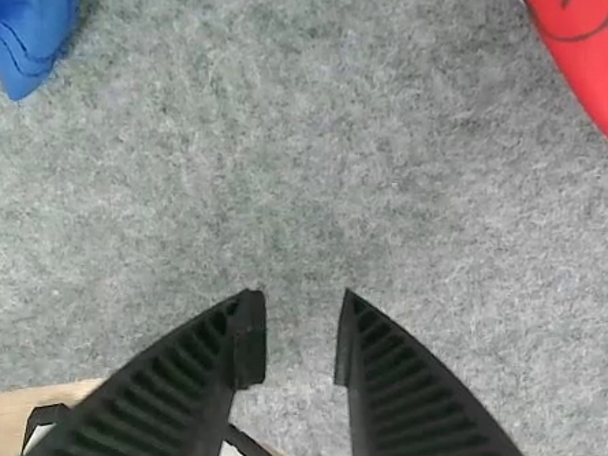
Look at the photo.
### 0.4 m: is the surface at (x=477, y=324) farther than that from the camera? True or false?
false

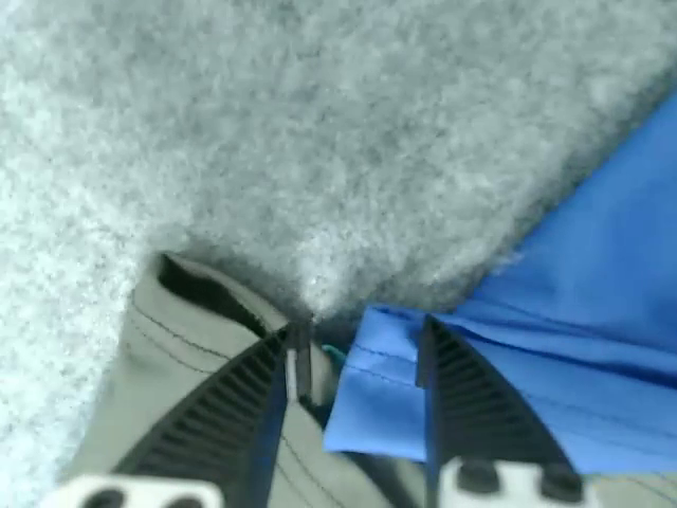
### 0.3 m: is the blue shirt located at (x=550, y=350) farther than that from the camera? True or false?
false

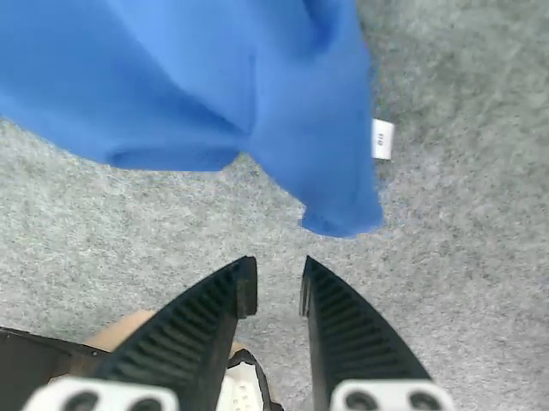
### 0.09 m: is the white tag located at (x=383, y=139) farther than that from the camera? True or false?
true

